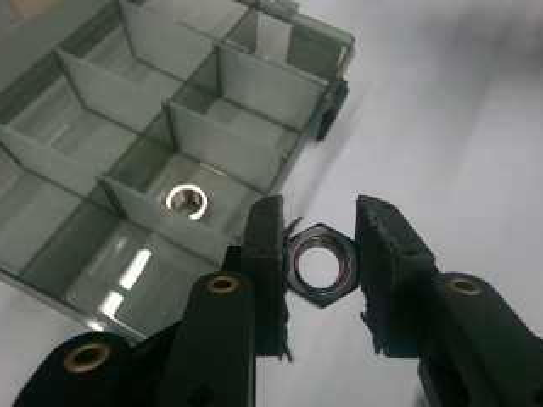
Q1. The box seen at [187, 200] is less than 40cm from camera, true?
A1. Yes.

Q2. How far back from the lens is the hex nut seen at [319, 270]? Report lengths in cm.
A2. Roughly 19.2cm.

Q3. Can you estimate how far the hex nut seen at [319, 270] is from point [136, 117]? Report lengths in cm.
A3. Roughly 13.1cm.

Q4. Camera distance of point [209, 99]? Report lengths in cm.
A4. Roughly 22.3cm.

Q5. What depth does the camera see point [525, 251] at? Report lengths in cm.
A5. Roughly 20.9cm.

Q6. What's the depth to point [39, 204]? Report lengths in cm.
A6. Roughly 19.4cm.

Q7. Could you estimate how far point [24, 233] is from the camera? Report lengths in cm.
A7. Roughly 18.6cm.

